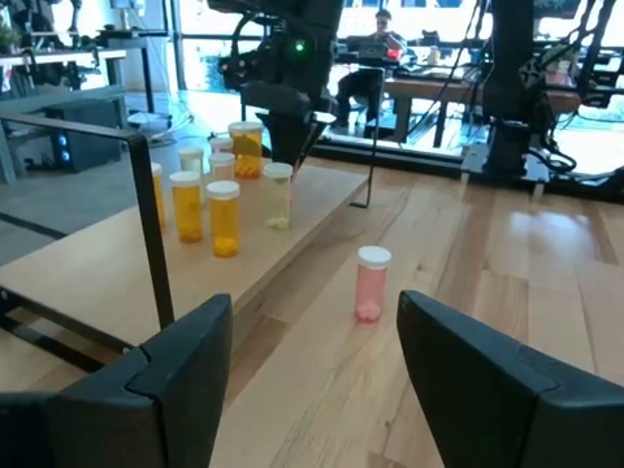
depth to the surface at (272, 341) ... 335 mm
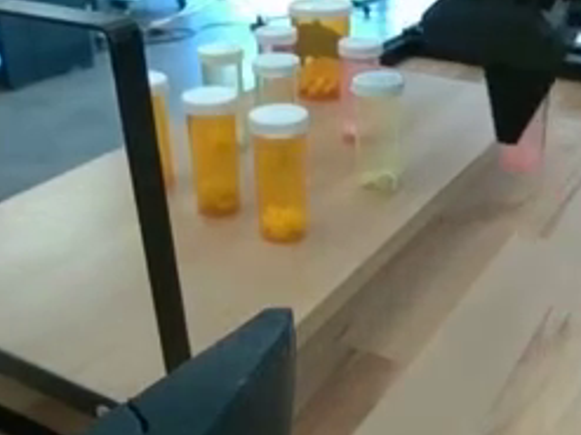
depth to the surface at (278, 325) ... 98 mm
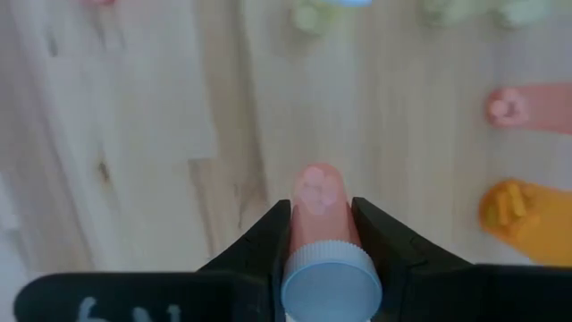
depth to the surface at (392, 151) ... 167 mm
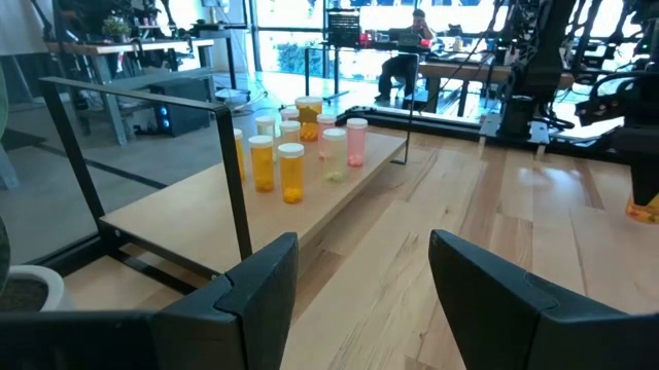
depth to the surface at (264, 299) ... 71 mm
